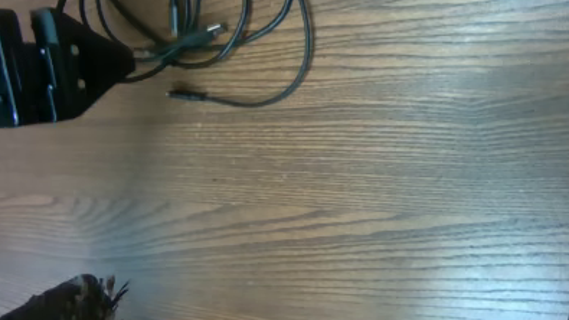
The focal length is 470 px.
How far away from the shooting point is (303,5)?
359 mm

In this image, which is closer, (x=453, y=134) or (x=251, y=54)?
(x=453, y=134)

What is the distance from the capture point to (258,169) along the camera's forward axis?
43.3 cm

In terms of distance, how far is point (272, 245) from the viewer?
45.1 cm

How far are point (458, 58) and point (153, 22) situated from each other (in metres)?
0.28

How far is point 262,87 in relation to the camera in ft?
1.33

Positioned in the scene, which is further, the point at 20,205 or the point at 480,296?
the point at 20,205

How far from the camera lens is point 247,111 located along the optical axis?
421mm

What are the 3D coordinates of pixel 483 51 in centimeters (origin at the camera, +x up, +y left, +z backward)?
(7.5, -13.7, -30.3)

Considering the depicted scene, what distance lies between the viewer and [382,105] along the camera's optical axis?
1.159ft

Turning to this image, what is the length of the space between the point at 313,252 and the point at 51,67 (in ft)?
0.84

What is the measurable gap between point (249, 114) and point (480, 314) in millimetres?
254

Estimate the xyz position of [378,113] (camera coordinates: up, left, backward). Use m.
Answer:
(0.036, -0.073, -0.357)

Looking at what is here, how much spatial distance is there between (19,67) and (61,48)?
2.4 centimetres

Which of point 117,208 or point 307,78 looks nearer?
point 307,78

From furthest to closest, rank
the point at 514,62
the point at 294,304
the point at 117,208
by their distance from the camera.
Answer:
1. the point at 117,208
2. the point at 294,304
3. the point at 514,62

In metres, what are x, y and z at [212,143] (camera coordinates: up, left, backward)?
(0.016, 0.066, -0.452)

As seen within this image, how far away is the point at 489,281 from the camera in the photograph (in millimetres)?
351

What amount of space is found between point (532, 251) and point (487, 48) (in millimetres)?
152

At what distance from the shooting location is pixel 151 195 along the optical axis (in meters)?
0.52

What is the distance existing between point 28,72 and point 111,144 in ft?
0.81

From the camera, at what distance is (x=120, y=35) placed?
0.47 m

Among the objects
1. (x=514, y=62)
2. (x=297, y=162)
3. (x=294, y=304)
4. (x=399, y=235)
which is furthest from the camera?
(x=294, y=304)
